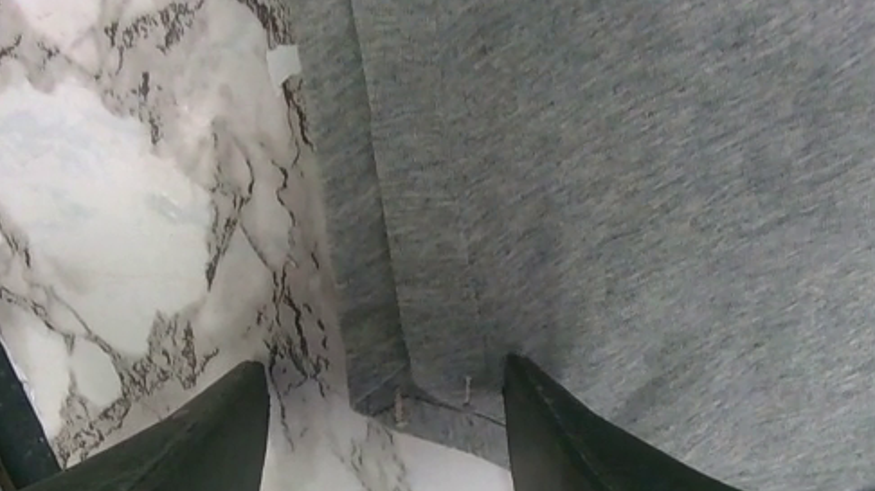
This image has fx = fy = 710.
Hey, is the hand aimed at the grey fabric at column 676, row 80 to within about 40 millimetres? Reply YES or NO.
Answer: NO
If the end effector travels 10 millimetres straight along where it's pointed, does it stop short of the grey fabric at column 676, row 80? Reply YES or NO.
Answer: YES
